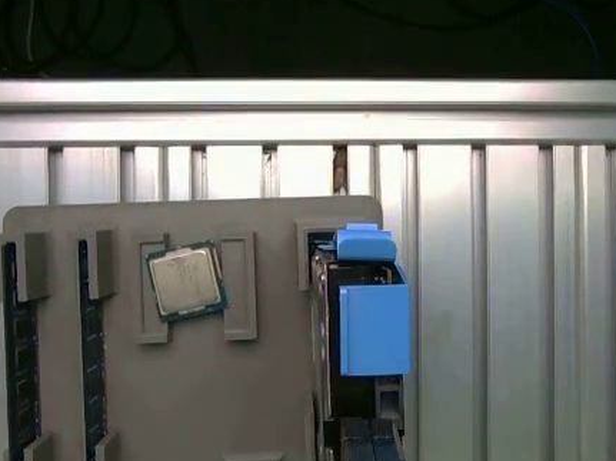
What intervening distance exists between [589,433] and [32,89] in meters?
0.373

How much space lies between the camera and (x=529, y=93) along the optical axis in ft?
1.038

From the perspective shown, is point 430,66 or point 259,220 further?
point 430,66

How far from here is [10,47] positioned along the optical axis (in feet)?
3.812

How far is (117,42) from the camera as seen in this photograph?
1145 millimetres

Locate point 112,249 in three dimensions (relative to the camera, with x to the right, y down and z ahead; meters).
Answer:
(-0.104, 0.010, 0.308)

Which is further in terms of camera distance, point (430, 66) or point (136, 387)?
point (430, 66)

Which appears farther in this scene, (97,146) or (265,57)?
(265,57)

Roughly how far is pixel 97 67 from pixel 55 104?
91.3 cm

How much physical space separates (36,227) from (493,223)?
25.3 centimetres

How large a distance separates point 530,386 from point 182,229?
0.711 ft

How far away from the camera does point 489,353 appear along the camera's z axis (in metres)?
0.319

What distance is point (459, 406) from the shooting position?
1.051 feet

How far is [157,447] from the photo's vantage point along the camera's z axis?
1.032ft

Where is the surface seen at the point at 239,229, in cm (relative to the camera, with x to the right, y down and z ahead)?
(-3.7, -0.1, 31.0)

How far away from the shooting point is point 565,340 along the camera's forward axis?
31.9 cm

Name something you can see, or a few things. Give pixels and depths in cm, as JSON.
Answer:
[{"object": "disk", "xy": [375, 317], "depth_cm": 16.3}, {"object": "grey tray", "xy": [253, 418], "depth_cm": 31.3}, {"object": "ribbed metal table", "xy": [596, 303], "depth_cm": 31.9}, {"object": "processor chip", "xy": [185, 280], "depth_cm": 30.0}]

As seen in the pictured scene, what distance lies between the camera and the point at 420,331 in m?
0.318
